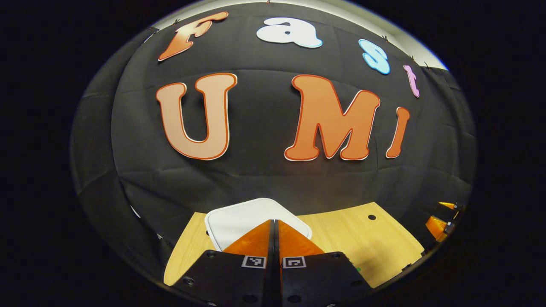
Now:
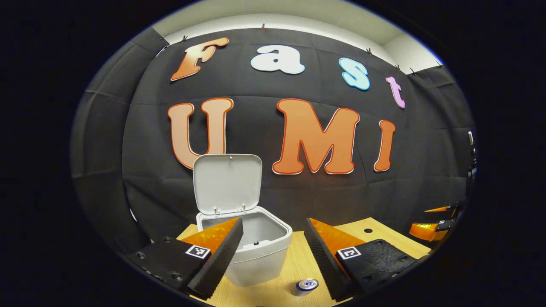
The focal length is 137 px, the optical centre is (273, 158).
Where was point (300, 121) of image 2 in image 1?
[318, 101]
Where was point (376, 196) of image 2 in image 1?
[383, 183]
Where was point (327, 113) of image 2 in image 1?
[348, 94]
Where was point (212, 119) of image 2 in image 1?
[210, 99]
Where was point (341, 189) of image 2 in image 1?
[352, 175]
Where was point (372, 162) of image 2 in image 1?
[385, 149]
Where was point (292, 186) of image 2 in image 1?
[304, 173]
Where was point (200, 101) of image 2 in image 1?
[194, 79]
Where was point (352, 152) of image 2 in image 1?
[368, 138]
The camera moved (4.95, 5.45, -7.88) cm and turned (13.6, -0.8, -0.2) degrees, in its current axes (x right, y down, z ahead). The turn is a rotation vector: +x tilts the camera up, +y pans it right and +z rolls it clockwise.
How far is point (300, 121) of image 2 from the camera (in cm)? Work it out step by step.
Match in image 1: (318, 101)
Lens distortion: too large to triangulate
Depth by eye ≈ 52.4 cm
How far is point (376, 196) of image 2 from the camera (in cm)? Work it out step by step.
Match in image 1: (383, 183)
Lens distortion: too large to triangulate
Depth by eye ≈ 65.8 cm
